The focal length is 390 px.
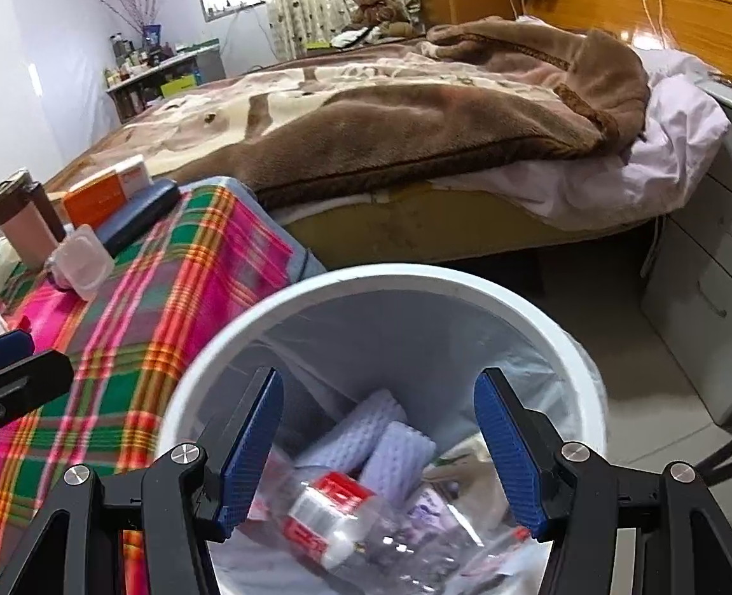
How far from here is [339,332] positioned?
0.940 ft

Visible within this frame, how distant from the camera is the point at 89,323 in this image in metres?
0.29

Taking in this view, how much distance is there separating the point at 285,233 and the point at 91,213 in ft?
0.91

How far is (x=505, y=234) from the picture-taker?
0.64 metres

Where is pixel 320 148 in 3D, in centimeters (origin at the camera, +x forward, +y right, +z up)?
(60.5, -7.6, 24.2)

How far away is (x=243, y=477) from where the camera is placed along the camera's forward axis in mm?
80

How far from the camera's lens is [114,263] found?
1.183 feet

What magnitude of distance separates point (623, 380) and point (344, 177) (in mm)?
675

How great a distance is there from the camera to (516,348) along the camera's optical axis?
0.23 metres

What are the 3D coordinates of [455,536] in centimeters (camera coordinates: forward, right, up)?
(21.7, 5.7, -15.6)

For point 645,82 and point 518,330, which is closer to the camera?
point 518,330

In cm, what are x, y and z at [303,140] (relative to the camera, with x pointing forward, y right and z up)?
(61.0, -10.5, 26.0)

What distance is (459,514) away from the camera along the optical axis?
0.23 m

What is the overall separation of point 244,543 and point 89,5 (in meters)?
2.98

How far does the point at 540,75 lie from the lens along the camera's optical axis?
0.79 metres

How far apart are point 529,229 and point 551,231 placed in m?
0.04

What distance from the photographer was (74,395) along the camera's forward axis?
23.3 cm

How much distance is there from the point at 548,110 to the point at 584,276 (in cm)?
51.6

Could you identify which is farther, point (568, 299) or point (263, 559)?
point (568, 299)

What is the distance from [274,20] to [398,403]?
8.723ft

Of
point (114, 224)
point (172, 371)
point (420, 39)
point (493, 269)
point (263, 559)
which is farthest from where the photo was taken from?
point (420, 39)

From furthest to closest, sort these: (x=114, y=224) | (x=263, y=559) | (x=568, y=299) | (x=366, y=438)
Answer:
1. (x=568, y=299)
2. (x=114, y=224)
3. (x=366, y=438)
4. (x=263, y=559)

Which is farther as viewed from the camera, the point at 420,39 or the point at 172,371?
the point at 420,39
